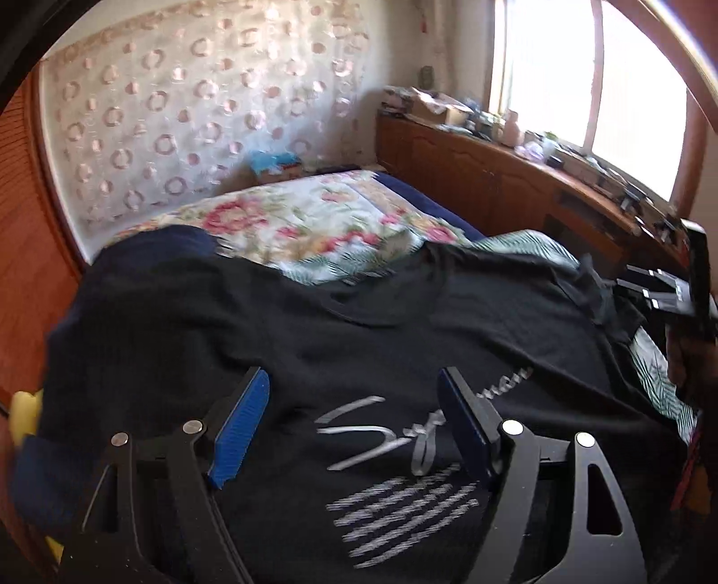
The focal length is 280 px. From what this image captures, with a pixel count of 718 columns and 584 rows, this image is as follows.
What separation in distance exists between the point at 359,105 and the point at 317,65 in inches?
17.72

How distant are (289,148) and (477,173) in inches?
47.70

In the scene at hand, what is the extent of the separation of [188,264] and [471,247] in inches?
12.12

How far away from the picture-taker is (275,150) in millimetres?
1610

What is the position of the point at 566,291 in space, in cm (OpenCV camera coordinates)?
(26.7, -1.3, 26.9)

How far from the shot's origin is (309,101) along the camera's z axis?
1466mm

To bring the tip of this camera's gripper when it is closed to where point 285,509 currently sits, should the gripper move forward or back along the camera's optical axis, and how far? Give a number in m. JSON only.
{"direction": "back", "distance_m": 0.019}

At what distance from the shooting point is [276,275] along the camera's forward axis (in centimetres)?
21.5

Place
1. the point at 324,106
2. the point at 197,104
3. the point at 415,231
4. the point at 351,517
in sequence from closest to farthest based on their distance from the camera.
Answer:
1. the point at 351,517
2. the point at 415,231
3. the point at 197,104
4. the point at 324,106

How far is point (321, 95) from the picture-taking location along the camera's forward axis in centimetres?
147.1

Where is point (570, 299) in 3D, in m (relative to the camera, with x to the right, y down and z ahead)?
(0.265, -0.002, 0.260)

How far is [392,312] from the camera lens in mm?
251

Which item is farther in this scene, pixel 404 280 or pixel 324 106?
pixel 324 106

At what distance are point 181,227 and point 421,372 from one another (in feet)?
0.79

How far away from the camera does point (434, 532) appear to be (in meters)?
0.12

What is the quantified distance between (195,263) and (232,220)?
34.20 inches

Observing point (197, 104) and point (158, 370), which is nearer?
point (158, 370)

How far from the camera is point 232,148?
146.0cm

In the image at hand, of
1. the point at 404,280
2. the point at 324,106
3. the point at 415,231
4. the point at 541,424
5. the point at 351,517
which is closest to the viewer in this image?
the point at 351,517

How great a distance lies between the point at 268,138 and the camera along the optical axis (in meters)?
1.54

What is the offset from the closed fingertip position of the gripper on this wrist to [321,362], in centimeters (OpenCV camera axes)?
(-2.2, 0.9, 6.5)

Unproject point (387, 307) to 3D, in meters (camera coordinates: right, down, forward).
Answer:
(0.033, 0.006, 0.256)

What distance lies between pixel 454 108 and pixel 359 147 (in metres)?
0.80

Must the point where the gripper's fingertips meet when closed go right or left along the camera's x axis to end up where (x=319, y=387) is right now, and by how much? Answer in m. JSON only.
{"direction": "left", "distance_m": 0.022}

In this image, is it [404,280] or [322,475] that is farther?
[404,280]

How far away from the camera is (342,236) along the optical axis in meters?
0.84

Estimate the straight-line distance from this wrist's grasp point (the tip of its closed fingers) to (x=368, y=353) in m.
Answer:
0.08
